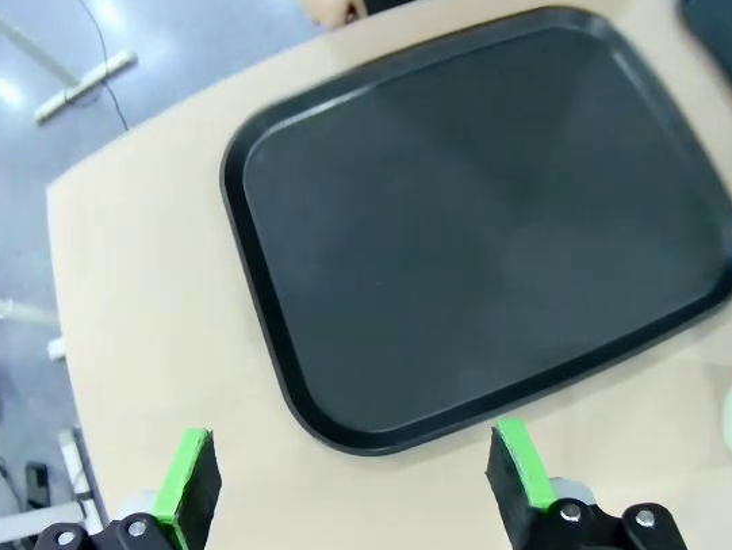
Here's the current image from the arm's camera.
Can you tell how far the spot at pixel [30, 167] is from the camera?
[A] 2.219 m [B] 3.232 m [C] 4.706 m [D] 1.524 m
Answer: [D] 1.524 m
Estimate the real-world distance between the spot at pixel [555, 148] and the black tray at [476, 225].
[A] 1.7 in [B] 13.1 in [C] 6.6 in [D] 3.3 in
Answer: [D] 3.3 in
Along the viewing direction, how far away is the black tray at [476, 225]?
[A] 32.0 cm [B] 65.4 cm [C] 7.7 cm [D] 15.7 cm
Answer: [A] 32.0 cm
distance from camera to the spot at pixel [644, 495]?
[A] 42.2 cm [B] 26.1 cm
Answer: [B] 26.1 cm
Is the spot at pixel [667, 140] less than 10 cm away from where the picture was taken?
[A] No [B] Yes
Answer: [A] No
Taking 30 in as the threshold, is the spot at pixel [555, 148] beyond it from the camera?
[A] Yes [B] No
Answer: [B] No
